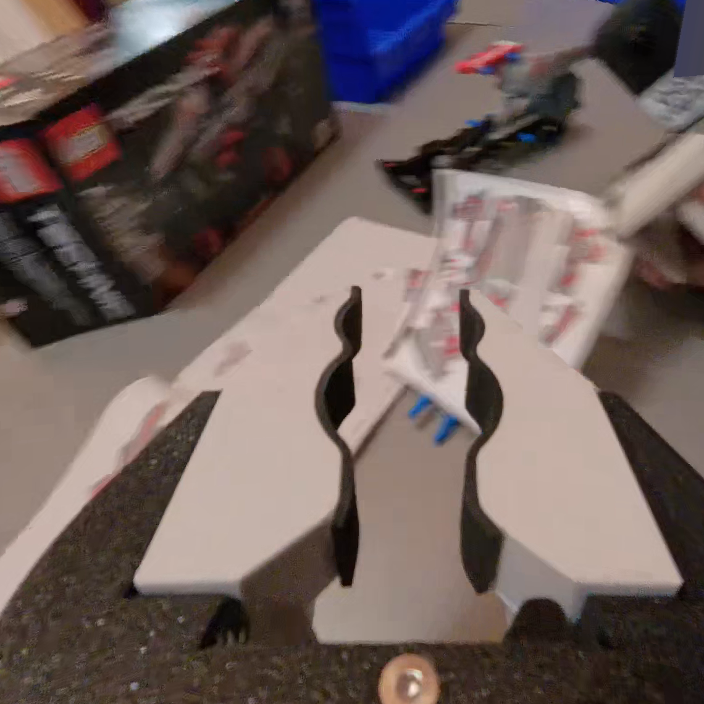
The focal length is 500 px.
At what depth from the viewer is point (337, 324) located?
0.388ft

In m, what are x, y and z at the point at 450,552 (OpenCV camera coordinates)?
(0.048, 0.093, 0.226)

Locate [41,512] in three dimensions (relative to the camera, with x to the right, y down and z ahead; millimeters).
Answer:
(-157, 84, 283)

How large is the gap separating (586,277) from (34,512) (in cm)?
30.3

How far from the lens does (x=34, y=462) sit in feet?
1.019

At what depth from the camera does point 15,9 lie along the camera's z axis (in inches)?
15.14

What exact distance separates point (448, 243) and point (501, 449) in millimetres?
191

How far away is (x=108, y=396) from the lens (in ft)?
1.094

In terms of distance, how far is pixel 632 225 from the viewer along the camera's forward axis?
192mm

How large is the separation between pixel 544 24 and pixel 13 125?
61.6cm

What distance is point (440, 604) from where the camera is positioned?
21.4 cm

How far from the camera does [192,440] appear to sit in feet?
0.291

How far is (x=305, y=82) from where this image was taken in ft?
1.419

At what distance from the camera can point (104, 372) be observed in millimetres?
347

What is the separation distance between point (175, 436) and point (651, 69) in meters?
0.330

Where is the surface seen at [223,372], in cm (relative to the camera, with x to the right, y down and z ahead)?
(-7.5, 1.3, 32.0)
